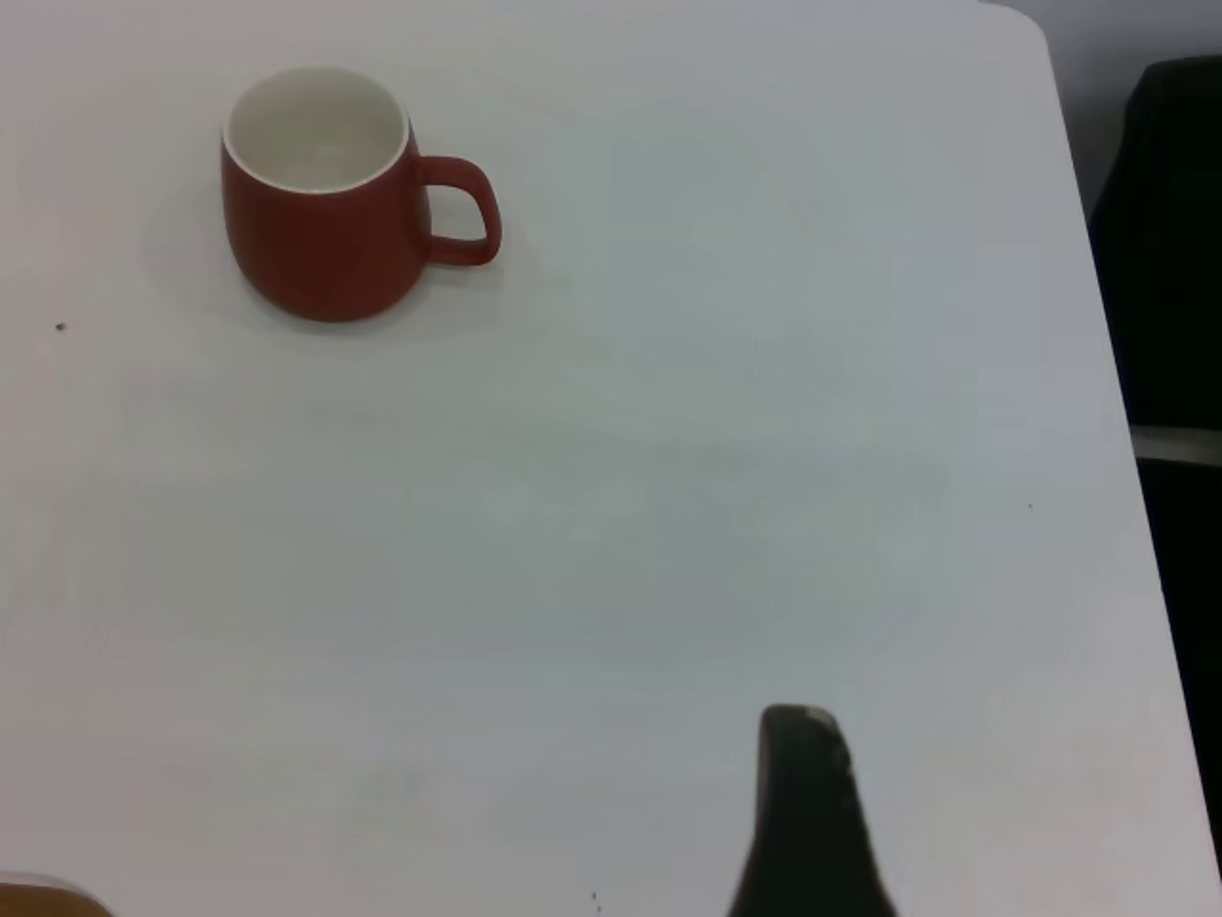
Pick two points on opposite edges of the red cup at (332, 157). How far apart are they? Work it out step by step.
Physical size ≈ 11.4 cm
Edge pixels: (292, 71), (399, 299)
Size in the image = sqrt((399 - 292)^2 + (299 - 71)^2) = 252 px
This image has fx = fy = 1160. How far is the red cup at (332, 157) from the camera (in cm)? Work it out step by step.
Distance = focal length * physical size / size in the image = 1160 * 11.4 / 252 = 52.5 cm
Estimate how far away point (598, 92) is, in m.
0.650
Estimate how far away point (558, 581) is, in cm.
50.2
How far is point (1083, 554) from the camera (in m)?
0.531
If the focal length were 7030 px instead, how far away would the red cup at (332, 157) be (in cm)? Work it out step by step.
Distance = focal length * physical size / size in the image = 7030 * 11.4 / 252 = 318.0 cm
